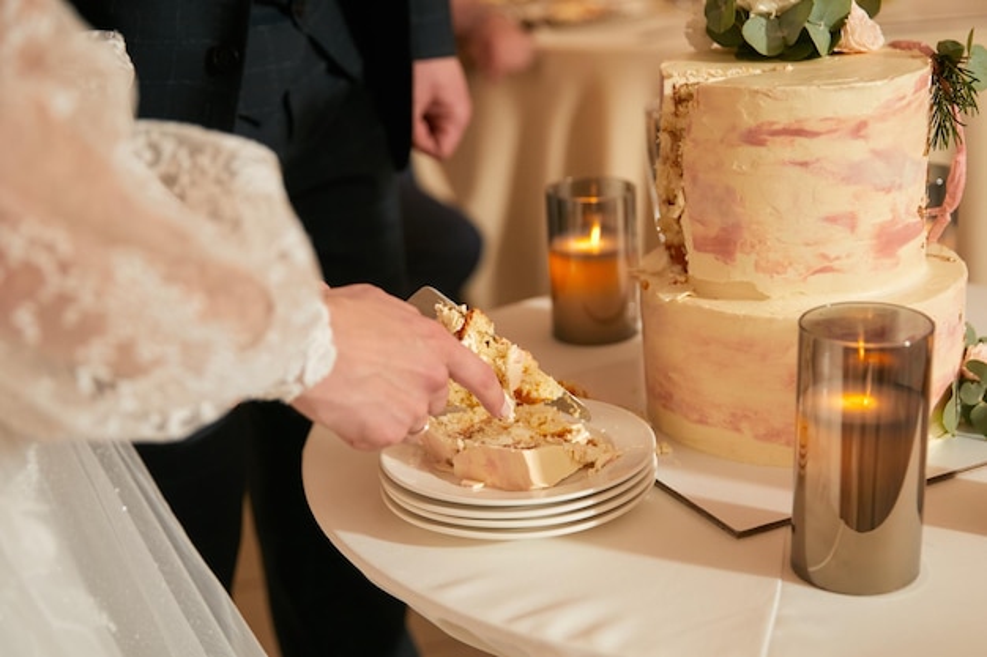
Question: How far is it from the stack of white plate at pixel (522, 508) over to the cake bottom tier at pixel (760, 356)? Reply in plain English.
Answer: It's about 0.20 m.

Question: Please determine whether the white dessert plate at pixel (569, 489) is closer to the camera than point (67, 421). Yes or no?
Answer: no

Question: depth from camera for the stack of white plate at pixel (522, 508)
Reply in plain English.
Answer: Estimated at 1.25 m.

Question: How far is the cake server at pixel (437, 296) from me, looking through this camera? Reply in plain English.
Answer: About 1.37 m.

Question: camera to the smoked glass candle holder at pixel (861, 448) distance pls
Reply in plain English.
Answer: It's about 1.16 m away.

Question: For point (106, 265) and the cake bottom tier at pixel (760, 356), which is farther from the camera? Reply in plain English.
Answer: The cake bottom tier at pixel (760, 356), it's more distant.

